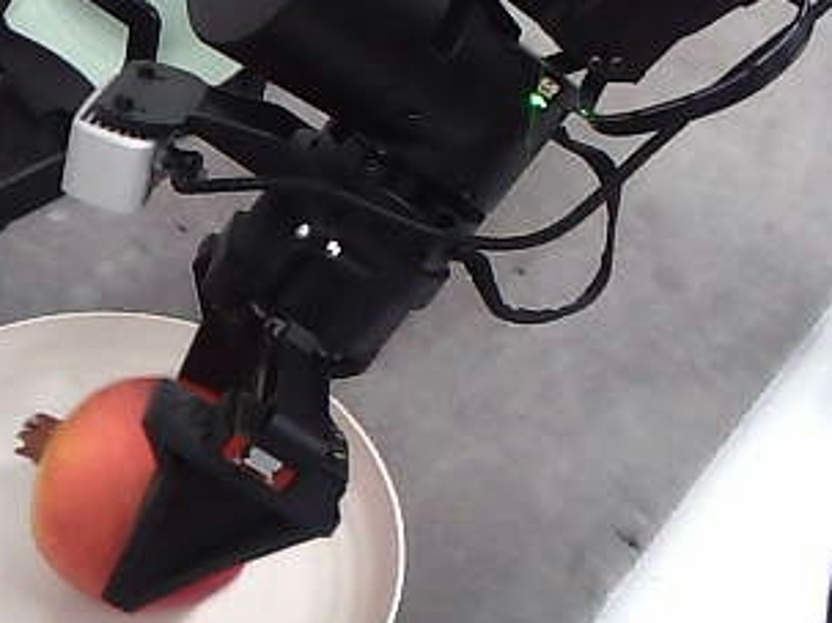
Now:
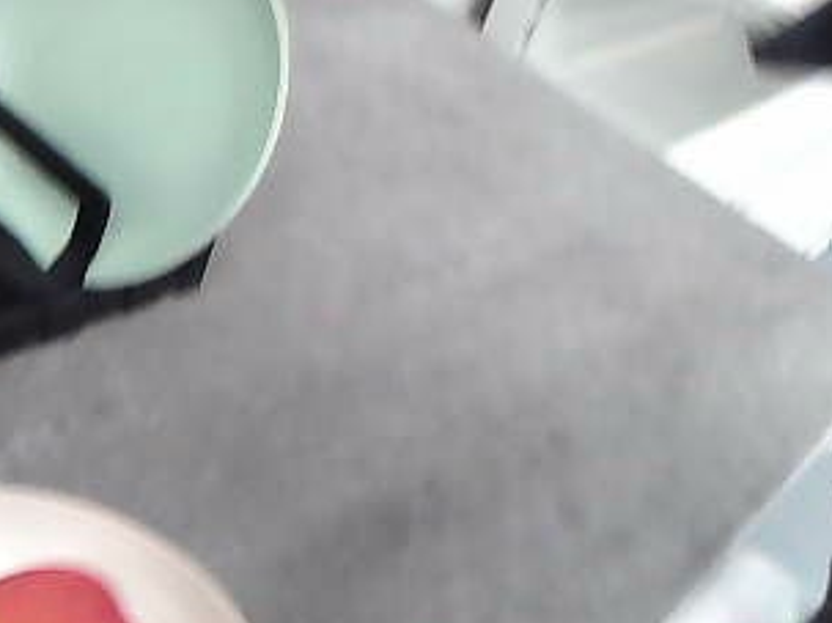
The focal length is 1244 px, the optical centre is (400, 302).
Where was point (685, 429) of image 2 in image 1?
[781, 184]
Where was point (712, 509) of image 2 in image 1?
[817, 259]
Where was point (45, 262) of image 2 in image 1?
[103, 87]
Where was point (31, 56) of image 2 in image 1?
out of view
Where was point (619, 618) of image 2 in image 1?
[728, 375]
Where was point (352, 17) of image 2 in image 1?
out of view
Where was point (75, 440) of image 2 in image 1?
[160, 260]
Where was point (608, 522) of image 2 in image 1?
[708, 284]
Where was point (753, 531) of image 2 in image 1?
out of view
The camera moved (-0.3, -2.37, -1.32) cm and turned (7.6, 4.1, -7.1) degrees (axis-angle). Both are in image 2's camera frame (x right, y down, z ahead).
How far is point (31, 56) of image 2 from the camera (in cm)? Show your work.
Match in image 1: out of view, so can't triangulate
Depth ≈ 66.7 cm
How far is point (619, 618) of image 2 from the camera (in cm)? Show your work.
Match in image 1: (728, 375)
Lens distortion: small
Corrected for the turn = (728, 375) rotated by (-7.6, -4.1, 7.1) degrees = (618, 575)
Shift in y = 575 − 618 = -43 px
Pixels from centre = 575 − 302 = 273 px
Depth = (focal length × move down − pixels from centre × move ahead) / shift = (1244 × (-2.37) − 273 × (-1.32)) / (-43) = (-2948.28 − (-360.36)) / (-43) = -2587.92 / (-43) = 60.2 cm
